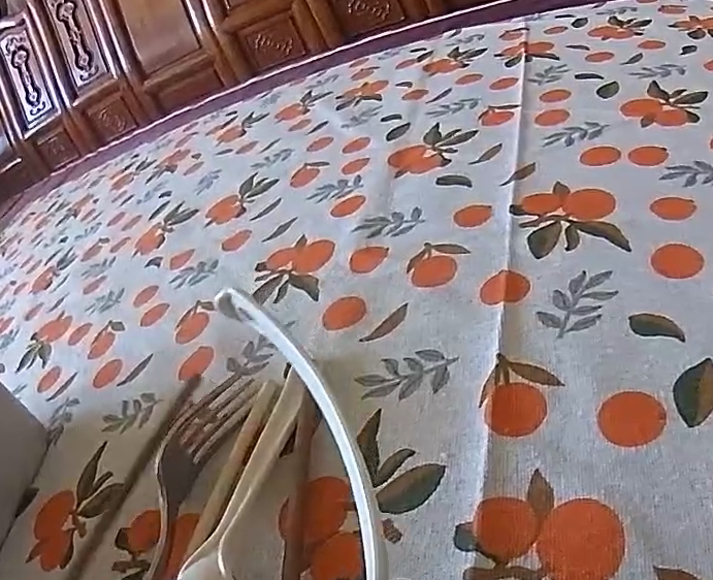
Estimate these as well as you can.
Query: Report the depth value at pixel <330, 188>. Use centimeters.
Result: I'd estimate 38.7 cm.
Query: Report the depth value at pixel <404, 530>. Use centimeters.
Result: I'd estimate 17.7 cm.
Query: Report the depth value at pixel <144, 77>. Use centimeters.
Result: I'd estimate 142.7 cm.
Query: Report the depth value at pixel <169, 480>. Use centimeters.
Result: I'd estimate 23.8 cm.
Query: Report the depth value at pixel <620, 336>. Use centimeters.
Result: I'd estimate 20.3 cm.
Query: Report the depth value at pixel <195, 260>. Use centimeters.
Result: I'd estimate 38.7 cm.
